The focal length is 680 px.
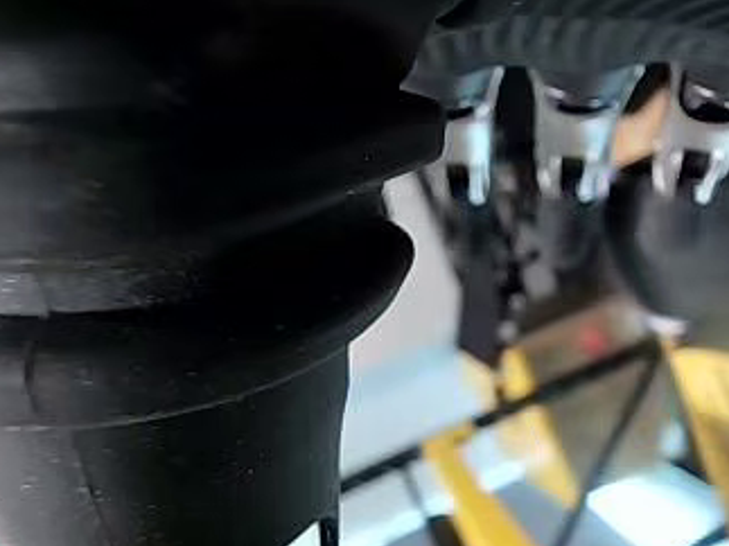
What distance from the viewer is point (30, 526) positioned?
70mm

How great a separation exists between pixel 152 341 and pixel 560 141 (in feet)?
0.428

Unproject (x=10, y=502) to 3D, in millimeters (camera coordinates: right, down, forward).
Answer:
(-33, 22, 69)

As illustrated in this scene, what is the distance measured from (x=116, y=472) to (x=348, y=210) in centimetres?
3.3

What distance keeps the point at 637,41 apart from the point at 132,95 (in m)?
0.073

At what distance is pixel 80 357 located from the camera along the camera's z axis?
0.058 m

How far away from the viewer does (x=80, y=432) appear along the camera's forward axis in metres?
0.065

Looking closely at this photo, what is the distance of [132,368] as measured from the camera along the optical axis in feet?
0.189

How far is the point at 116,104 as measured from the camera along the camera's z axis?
52 millimetres

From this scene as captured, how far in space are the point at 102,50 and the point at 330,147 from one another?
0.060 feet

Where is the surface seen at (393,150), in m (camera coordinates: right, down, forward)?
(0.003, -0.012, 0.067)

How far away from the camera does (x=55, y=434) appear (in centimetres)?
6.5

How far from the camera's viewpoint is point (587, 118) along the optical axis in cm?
15.6

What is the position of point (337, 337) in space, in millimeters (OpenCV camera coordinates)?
(-2, 6, 66)

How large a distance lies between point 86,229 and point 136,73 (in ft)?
0.038

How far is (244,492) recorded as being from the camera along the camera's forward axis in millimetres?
71

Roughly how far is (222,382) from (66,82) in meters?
0.025

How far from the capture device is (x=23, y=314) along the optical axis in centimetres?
5.9
